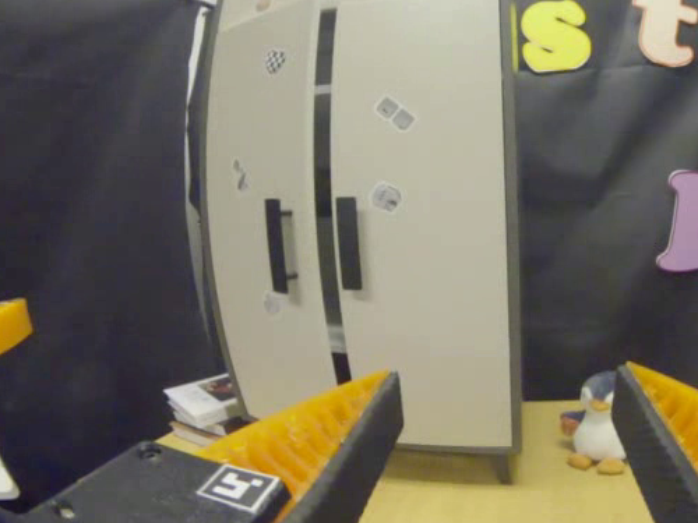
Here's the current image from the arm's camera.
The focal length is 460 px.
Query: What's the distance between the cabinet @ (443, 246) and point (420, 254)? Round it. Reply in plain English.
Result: A straight line from the cabinet @ (443, 246) to point (420, 254) would be 4 cm long.
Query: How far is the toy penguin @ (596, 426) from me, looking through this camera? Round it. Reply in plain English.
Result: The depth of the toy penguin @ (596, 426) is 74 cm.
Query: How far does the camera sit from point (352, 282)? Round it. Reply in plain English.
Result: The estimated depth of point (352, 282) from the camera is 67 cm.
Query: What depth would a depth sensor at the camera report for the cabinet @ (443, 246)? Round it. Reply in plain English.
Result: From where the picture was taken, the cabinet @ (443, 246) is about 62 cm away.
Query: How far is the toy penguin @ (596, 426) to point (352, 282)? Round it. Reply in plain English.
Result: The direct distance between the toy penguin @ (596, 426) and point (352, 282) works out to 58 cm.
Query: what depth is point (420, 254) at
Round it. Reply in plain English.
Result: From where the picture was taken, point (420, 254) is about 63 cm away.
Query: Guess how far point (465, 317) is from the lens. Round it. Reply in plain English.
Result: From where the picture was taken, point (465, 317) is about 64 cm away.
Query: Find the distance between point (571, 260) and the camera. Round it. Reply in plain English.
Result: The estimated depth of point (571, 260) from the camera is 105 cm.
